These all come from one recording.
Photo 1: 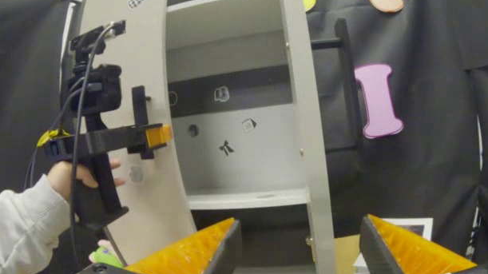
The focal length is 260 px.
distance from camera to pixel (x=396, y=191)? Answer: ~0.475 meters.
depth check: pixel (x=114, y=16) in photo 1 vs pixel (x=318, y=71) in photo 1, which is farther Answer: Pixel (x=318, y=71) in photo 1.
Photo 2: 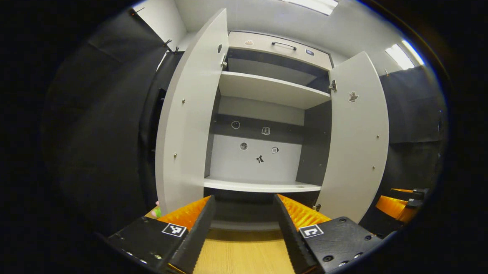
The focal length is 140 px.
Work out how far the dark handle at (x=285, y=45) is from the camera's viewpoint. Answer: ~0.396 meters.
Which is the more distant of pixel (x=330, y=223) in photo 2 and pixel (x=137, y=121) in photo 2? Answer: Pixel (x=137, y=121) in photo 2.
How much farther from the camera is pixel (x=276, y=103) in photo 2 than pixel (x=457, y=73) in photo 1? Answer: 0.236 meters.
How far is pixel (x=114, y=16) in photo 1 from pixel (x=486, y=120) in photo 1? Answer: ~0.704 meters.
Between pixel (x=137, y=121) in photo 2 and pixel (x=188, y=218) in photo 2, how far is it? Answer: ~0.906 meters.
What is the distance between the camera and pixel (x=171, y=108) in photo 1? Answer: ~0.424 meters.
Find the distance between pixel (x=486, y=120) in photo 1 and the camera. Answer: ~0.368 meters.
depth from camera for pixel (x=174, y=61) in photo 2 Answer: ~0.817 meters.
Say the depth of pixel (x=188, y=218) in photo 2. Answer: ~0.085 meters.
